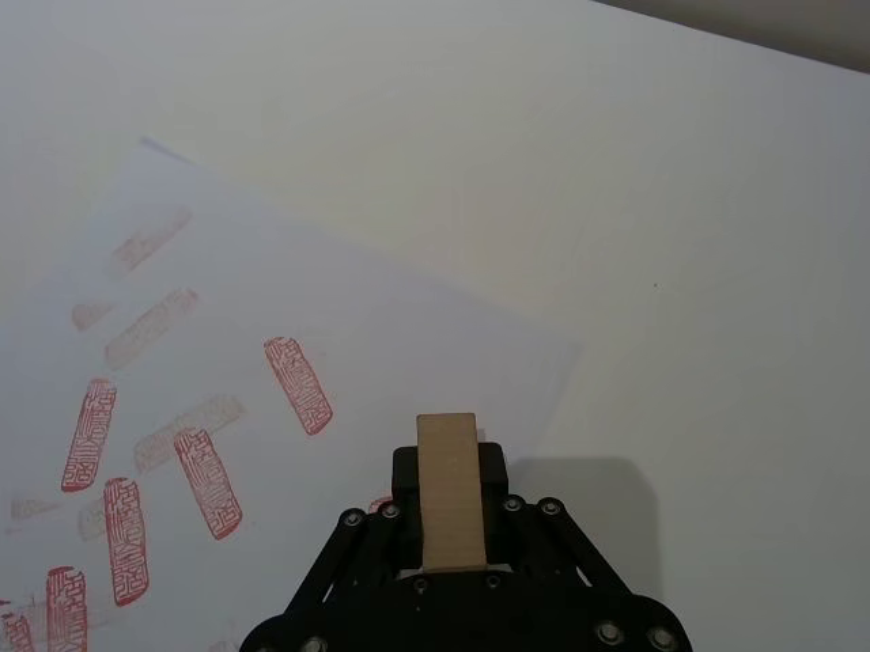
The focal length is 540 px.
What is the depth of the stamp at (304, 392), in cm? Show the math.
Real size ~ 3.9 cm
Endpoints: (275, 339), (323, 427)
Apparent size = sqrt((323 - 275)**2 + (427 - 339)**2) = 100 px
Distance from the camera = focal length * real size / apparent size = 540 * 3.9 / 100 = 21.1 cm
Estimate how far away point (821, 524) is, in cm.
17.9
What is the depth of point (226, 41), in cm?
25.3
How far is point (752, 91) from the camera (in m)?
0.237
